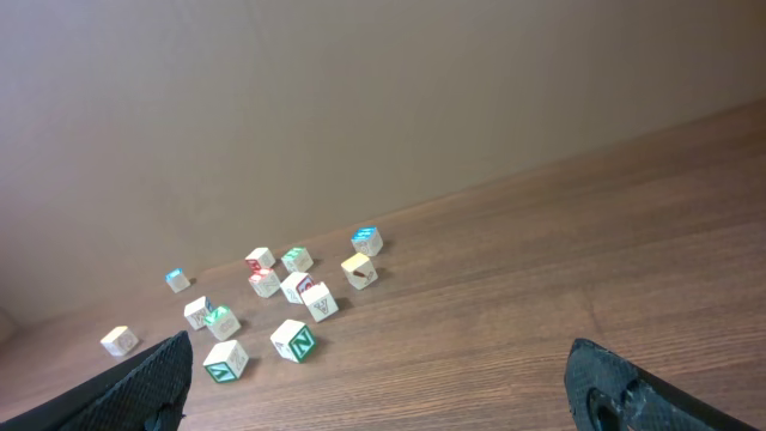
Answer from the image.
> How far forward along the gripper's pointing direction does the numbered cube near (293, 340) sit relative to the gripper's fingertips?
about 9.4in
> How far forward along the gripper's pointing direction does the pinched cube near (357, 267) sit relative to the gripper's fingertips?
about 13.0in
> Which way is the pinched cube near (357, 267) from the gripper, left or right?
left
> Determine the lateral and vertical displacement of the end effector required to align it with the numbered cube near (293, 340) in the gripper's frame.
left by 3.6in; down by 8.5in
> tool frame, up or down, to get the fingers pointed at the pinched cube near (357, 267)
down
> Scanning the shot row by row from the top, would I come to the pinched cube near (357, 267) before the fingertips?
yes
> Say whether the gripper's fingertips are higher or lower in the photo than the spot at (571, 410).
higher
